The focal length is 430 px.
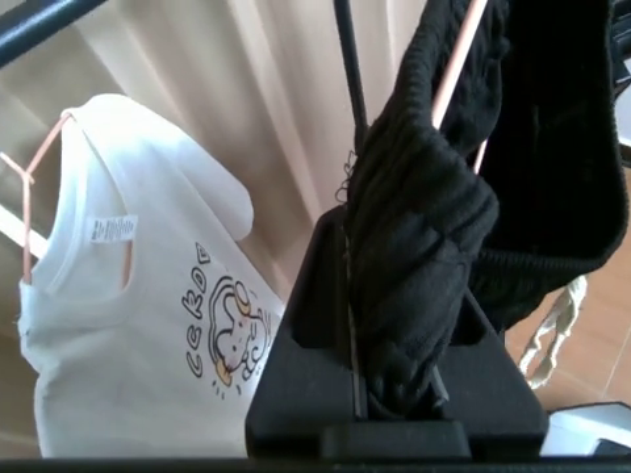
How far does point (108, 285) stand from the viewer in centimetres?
37.8

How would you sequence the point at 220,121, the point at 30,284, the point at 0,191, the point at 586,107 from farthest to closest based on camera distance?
the point at 220,121 > the point at 0,191 > the point at 30,284 > the point at 586,107

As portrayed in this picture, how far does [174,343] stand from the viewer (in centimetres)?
47.0

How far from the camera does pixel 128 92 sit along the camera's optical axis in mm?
573

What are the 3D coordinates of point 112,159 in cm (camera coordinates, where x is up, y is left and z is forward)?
(7.7, 20.1, 43.4)

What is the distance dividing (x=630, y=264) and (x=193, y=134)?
1.35 m

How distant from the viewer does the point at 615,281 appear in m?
1.27

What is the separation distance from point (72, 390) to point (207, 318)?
0.813ft

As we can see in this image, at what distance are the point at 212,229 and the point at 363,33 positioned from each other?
54.0 centimetres

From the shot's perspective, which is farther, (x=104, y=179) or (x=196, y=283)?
(x=196, y=283)

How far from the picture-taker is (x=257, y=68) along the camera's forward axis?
67.3 centimetres

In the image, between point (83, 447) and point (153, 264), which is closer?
point (83, 447)

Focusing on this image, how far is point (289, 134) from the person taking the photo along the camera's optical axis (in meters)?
0.88

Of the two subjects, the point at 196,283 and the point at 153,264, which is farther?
the point at 196,283

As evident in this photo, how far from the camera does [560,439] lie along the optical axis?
0.87 m

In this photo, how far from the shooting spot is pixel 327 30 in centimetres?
78.5

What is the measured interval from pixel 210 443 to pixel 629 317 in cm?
126.8

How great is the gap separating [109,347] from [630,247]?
1.52 metres

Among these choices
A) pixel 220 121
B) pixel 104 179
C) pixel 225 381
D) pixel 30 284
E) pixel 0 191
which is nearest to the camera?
pixel 30 284

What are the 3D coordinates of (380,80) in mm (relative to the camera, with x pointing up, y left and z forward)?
(374, -157, 1014)

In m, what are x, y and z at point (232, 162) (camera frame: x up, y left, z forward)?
(0.139, 0.153, 0.805)

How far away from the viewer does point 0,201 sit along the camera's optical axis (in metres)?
0.49

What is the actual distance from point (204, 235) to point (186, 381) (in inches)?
7.96
